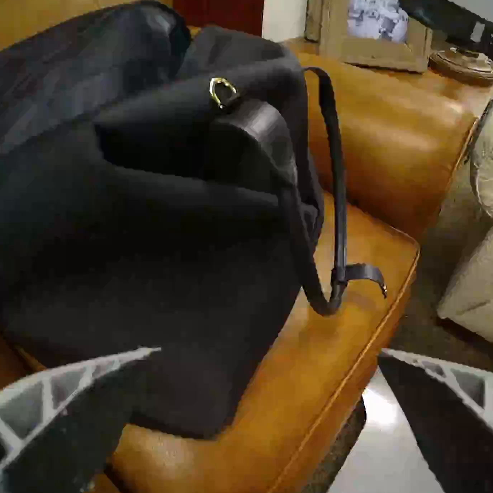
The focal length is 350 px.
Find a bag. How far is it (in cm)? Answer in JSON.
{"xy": [111, 179], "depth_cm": 16.3}
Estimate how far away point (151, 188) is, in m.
0.178
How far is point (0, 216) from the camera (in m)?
0.159
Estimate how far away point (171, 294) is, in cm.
25.1
